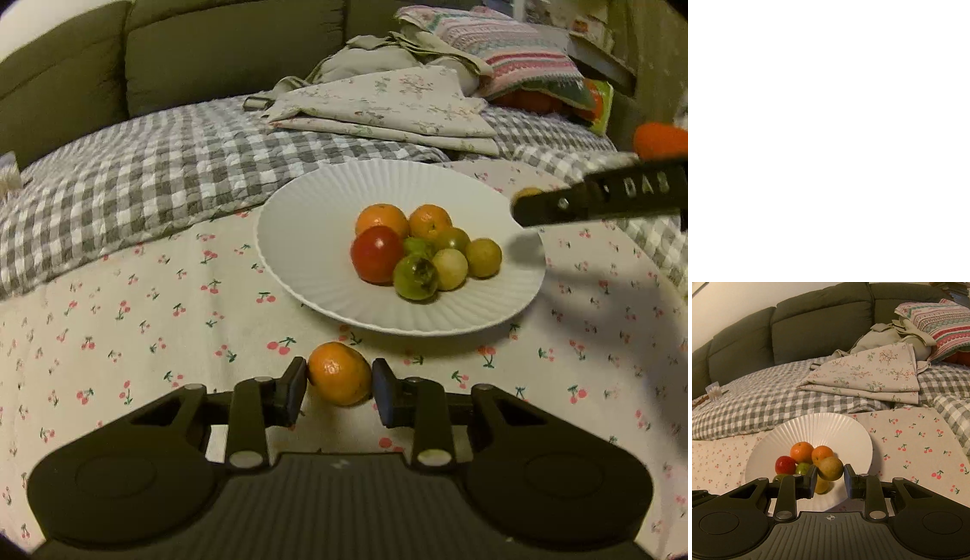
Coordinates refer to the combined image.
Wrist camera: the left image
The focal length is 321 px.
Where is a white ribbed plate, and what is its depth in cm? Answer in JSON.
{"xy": [302, 242], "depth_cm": 23.4}
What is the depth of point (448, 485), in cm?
5.1
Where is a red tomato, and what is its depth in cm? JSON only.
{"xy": [377, 255], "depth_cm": 20.4}
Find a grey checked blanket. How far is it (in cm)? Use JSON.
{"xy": [129, 172], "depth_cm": 28.2}
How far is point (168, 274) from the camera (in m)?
0.246
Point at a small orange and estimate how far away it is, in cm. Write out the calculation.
Pixel: (340, 373)
Endpoints: (337, 341), (341, 406)
Apparent span = √((341 - 337)² + (406 - 341)²) = 65 px
Physical span ≈ 3.3 cm
Depth = focal length · physical span / apparent span = 321 · 3.3 / 65 = 16.3 cm
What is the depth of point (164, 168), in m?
0.290
